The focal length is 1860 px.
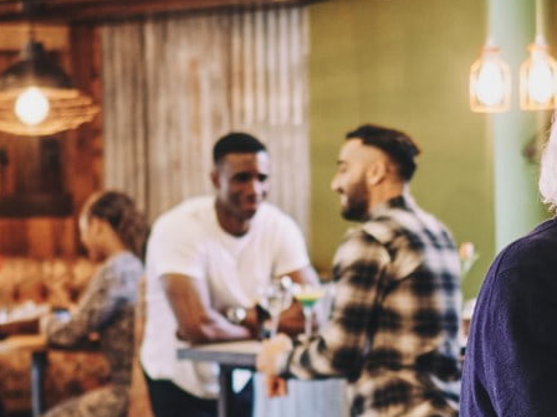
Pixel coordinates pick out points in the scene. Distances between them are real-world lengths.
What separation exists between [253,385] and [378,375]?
198 centimetres

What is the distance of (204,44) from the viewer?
8420 mm

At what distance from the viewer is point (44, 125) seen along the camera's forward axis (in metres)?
8.42

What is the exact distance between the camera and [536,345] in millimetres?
1784

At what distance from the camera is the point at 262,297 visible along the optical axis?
6.17m

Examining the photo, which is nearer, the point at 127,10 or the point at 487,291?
the point at 487,291

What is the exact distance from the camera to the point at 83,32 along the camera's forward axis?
891 cm

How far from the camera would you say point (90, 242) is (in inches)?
270

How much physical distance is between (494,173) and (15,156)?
8.64 ft

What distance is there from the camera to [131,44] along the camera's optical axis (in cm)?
877

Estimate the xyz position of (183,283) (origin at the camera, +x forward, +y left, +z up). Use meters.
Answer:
(5.92, 0.29, -0.24)

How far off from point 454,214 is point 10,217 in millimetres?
2446

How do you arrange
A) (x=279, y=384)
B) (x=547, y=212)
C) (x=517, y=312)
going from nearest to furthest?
(x=517, y=312), (x=279, y=384), (x=547, y=212)

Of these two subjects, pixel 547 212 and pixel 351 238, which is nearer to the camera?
pixel 351 238

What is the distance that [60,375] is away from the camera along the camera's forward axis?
7083 millimetres

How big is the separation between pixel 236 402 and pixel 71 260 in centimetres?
314

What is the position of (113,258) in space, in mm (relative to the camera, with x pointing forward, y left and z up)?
(6505, 557, -173)

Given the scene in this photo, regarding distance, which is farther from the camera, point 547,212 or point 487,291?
point 547,212

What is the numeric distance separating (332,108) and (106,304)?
177 centimetres

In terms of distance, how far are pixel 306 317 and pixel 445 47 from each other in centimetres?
206

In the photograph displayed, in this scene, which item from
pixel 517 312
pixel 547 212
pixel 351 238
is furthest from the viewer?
pixel 547 212

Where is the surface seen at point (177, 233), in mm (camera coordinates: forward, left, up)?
(5985, 315, -81)

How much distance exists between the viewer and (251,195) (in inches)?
242
